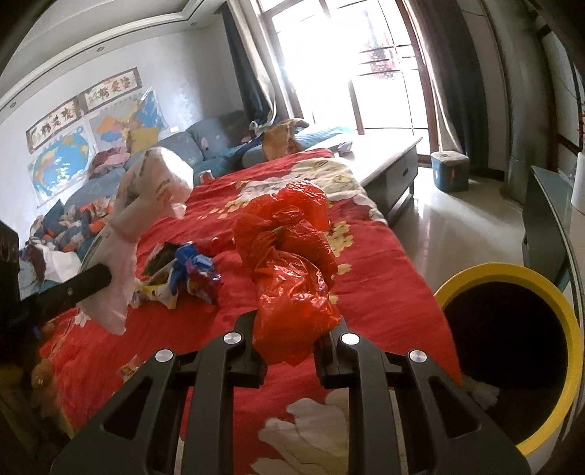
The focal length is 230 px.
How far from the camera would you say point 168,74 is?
212.6cm

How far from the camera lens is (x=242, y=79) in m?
2.197

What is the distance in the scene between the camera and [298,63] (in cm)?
206.3

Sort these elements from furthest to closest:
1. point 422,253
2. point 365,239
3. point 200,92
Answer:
point 200,92 > point 422,253 > point 365,239

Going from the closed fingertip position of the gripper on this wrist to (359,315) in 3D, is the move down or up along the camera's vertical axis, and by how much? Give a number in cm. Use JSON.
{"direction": "down", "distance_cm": 2.5}

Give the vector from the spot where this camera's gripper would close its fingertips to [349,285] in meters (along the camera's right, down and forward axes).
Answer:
(0.054, 0.006, 0.076)

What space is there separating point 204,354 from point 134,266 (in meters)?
0.131

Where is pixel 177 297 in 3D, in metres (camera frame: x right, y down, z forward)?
(-0.148, 0.075, 0.261)

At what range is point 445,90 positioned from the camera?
104.8 cm

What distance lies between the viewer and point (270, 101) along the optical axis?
89.23 inches

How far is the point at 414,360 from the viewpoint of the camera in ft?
0.215

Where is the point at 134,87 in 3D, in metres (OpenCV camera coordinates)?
(-2.054, -2.012, 1.866)

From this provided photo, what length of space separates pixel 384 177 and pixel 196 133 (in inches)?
98.31

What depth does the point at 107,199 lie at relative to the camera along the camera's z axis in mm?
1672

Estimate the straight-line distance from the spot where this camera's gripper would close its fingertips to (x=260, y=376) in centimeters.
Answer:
6.0

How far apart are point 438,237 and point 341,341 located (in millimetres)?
1209

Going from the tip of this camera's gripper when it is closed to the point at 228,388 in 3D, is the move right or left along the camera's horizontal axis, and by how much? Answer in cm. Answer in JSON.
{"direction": "left", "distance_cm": 2.2}

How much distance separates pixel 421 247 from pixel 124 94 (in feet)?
11.456

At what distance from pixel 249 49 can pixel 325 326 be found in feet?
9.926

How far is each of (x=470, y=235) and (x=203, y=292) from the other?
1280 millimetres

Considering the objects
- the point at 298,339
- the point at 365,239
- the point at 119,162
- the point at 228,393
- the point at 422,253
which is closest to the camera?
the point at 228,393

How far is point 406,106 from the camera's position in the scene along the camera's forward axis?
1686mm

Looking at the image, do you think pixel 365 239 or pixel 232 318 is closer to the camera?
pixel 232 318

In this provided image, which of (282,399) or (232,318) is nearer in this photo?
(282,399)

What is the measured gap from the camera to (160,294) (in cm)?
24.6

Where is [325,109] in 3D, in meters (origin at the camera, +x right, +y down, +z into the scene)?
(0.399, -1.528, 2.287)
